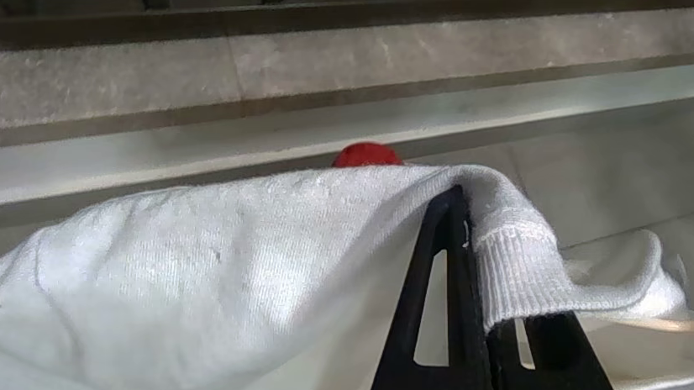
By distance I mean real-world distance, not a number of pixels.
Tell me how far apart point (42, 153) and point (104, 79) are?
138mm

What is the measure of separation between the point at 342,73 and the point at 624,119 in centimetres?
75.1

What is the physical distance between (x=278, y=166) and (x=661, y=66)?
681mm

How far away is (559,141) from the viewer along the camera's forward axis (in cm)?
110.7

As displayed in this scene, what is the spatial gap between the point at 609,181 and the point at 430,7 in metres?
0.601

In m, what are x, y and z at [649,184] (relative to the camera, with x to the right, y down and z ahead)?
(0.655, -0.025, 1.103)

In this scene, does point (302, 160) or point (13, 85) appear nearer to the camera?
point (13, 85)

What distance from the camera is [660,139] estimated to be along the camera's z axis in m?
1.167

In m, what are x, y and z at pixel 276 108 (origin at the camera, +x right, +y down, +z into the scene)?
(-0.086, -0.108, 0.713)

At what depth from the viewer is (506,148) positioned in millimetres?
1076

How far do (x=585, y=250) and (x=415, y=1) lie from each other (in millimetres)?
607

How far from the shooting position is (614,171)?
43.36 inches

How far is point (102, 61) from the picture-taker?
0.673 metres

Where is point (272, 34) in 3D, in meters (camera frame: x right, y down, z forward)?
(-0.090, -0.203, 0.722)

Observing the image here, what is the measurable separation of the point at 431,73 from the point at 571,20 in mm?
278

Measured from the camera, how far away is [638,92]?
3.416 ft

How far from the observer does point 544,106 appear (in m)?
0.981

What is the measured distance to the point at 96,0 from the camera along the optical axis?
0.649 meters

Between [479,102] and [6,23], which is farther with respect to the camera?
[479,102]

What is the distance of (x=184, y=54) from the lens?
0.691 metres
